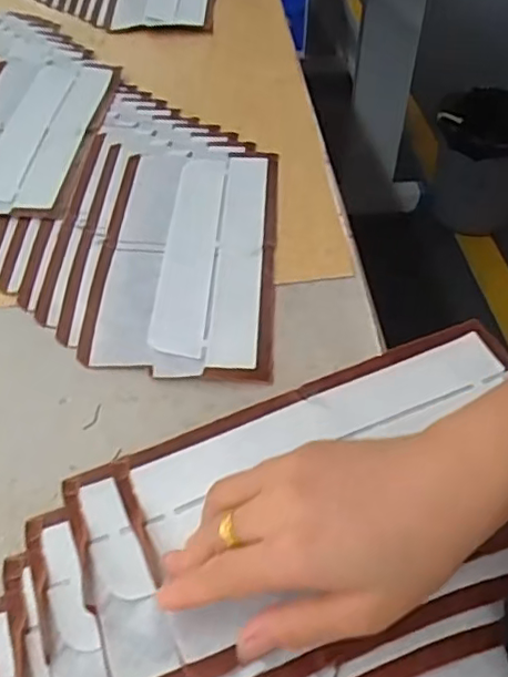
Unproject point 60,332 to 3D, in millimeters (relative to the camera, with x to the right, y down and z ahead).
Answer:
(-129, -4, 426)

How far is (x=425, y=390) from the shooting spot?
14.96 inches

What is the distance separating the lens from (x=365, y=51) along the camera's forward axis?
139.3 cm

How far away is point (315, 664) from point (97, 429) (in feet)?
0.584

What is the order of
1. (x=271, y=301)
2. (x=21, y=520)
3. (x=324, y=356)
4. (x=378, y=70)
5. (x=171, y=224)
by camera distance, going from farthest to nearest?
(x=378, y=70)
(x=171, y=224)
(x=271, y=301)
(x=324, y=356)
(x=21, y=520)

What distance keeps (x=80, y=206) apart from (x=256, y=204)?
139 mm

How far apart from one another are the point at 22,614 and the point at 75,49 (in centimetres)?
58.8

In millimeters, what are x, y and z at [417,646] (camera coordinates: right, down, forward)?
(71, 135, 282)

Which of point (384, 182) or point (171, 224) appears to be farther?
point (384, 182)

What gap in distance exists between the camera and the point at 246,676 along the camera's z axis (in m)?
0.276

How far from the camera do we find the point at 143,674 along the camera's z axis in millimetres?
278

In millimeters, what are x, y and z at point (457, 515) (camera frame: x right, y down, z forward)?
(77, 67, 245)

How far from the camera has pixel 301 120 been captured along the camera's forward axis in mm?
578

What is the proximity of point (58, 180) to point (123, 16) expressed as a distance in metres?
0.404

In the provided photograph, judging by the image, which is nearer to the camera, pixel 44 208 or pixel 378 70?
pixel 44 208

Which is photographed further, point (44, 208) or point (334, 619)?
point (44, 208)

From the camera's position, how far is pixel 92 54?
68.0cm

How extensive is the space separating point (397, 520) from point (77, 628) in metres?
0.160

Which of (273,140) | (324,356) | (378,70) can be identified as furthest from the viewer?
(378,70)

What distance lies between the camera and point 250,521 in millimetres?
273

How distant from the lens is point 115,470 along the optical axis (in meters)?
0.350

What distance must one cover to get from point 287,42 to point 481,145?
33.68 inches

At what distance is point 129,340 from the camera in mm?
414
